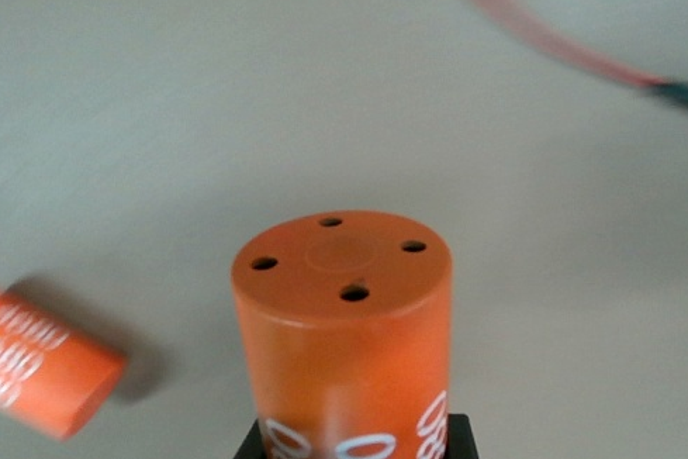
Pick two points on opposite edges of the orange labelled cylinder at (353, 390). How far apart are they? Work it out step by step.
Actual size ≈ 3.9 cm
Endpoints: (253, 390), (446, 390)
Size in the image = 446 - 253 = 193 px
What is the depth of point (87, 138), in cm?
27.2
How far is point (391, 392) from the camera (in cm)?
10.1
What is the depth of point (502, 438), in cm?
30.9
